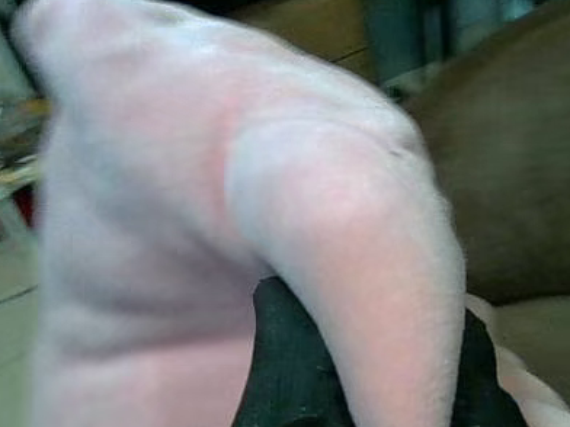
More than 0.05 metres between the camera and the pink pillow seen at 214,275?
yes

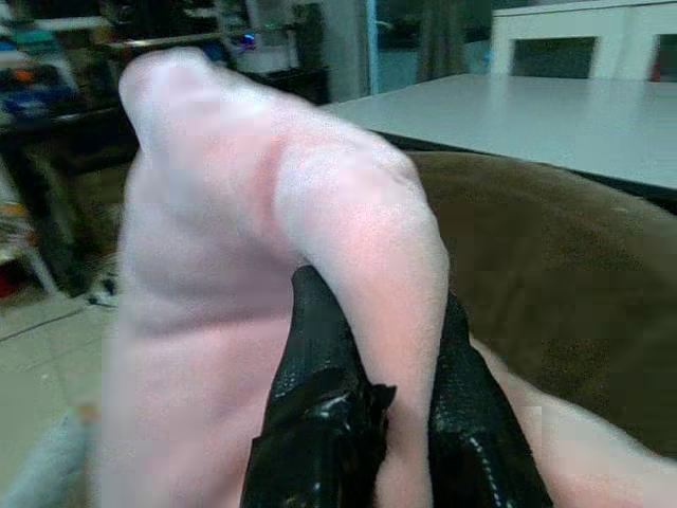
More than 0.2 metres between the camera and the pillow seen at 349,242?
no

